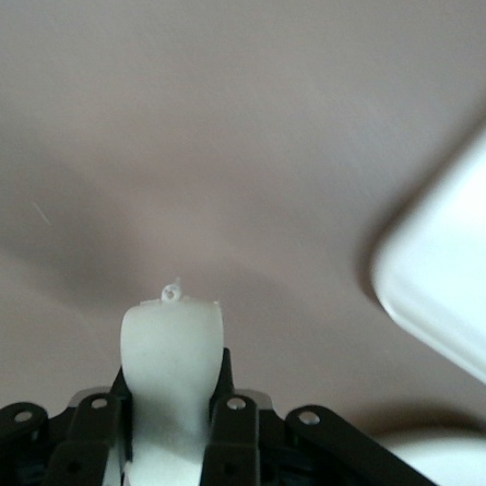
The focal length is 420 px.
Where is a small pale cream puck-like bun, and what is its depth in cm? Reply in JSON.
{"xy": [170, 333], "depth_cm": 12.7}
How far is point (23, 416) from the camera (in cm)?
10.9
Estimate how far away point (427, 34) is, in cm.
18.8
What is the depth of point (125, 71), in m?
0.186
